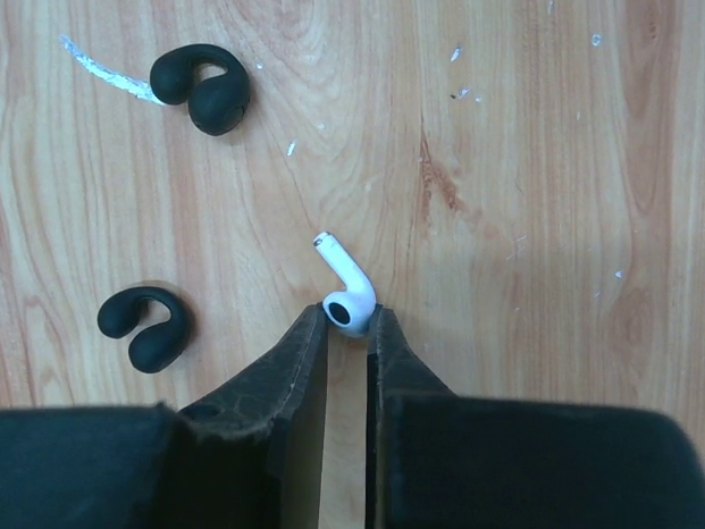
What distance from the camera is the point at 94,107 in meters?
0.144

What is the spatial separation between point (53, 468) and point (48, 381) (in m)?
0.152

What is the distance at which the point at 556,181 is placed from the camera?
144 mm

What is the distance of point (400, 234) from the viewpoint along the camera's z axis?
148 millimetres

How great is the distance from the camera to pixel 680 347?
0.151 metres

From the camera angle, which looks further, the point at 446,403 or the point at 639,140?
the point at 639,140

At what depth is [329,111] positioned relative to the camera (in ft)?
0.467

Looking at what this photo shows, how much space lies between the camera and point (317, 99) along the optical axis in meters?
0.142

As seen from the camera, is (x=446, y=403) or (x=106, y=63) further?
(x=106, y=63)

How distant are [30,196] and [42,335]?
0.144 ft

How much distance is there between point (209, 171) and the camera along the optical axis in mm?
146

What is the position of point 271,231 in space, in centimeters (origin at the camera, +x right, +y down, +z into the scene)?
(-2.4, -1.0, 14.9)

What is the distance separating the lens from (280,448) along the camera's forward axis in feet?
0.230

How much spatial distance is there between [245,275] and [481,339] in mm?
76

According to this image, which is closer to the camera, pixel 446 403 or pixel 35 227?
pixel 446 403

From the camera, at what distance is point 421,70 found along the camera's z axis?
140mm

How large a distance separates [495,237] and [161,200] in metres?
0.102

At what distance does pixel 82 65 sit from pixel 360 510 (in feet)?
0.538

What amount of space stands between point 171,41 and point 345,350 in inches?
4.13

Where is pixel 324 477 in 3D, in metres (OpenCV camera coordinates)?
(-0.009, 0.071, 0.162)

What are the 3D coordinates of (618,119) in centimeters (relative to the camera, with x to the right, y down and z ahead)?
(7.8, -4.2, 14.0)
